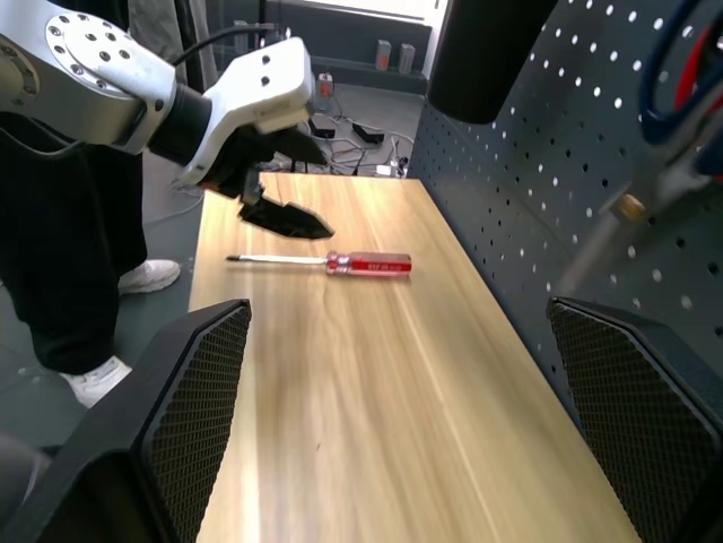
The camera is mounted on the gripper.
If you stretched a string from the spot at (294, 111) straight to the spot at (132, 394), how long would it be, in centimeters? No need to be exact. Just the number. 24
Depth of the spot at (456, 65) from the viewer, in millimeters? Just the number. 332
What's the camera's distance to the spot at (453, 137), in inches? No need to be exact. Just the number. 22
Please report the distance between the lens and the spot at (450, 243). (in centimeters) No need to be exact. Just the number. 53
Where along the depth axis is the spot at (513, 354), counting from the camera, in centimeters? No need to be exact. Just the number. 40
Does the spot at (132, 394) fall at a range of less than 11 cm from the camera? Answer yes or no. Yes.
